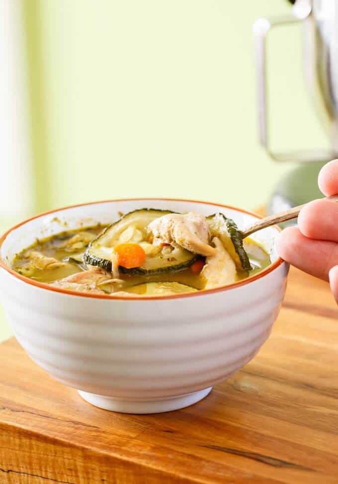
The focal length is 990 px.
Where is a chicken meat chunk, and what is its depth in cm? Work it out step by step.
Position in the image: (183, 232)
Endpoints: (149, 223), (215, 249)
Size in the image = √((215 - 149)² + (249 - 223)²) = 71 px
True size ≈ 3.5 cm
Distance = focal length · true size / size in the image = 990 · 3.5 / 71 = 48.8 cm
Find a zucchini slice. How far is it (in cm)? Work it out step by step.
Position in the image: (138, 236)
Endpoints: (94, 239), (198, 255)
Size in the image = √((198 - 94)² + (255 - 239)²) = 105 px
True size ≈ 5.3 cm
Distance = focal length · true size / size in the image = 990 · 5.3 / 105 = 50.0 cm
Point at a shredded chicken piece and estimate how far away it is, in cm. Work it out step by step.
Position in the image: (87, 281)
Endpoints: (50, 284), (123, 280)
Size in the image = √((123 - 50)² + (284 - 280)²) = 73 px
True size ≈ 3.5 cm
Distance = focal length · true size / size in the image = 990 · 3.5 / 73 = 47.5 cm
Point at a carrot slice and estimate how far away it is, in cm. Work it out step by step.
Position in the image: (130, 255)
Endpoints: (114, 249), (144, 260)
Size in the image = √((144 - 114)² + (260 - 249)²) = 32 px
True size ≈ 1.6 cm
Distance = focal length · true size / size in the image = 990 · 1.6 / 32 = 49.5 cm
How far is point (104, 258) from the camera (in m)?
0.490
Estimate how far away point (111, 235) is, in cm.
51.1
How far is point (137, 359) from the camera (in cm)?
41.8
